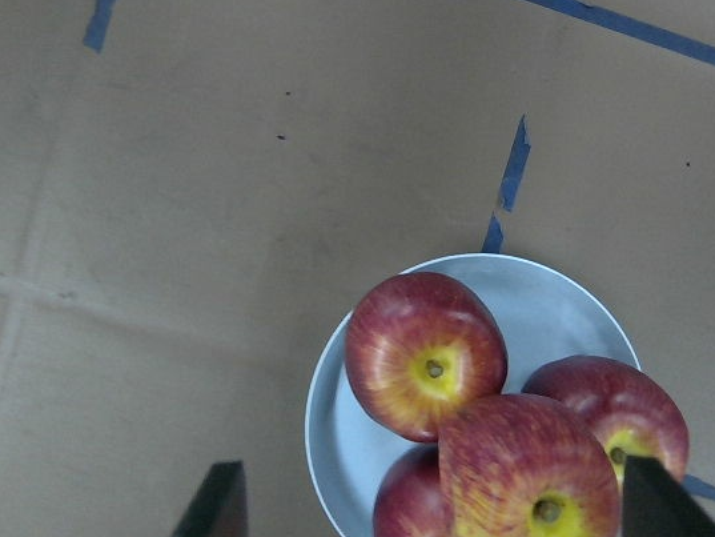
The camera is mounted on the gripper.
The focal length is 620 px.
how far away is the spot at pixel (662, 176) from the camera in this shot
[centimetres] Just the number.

33.7

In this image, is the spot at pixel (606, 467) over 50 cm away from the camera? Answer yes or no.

no

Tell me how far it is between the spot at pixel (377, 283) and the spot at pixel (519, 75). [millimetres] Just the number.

138

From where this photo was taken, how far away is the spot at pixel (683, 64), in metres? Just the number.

0.334

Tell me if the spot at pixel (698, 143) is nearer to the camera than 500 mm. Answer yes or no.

yes

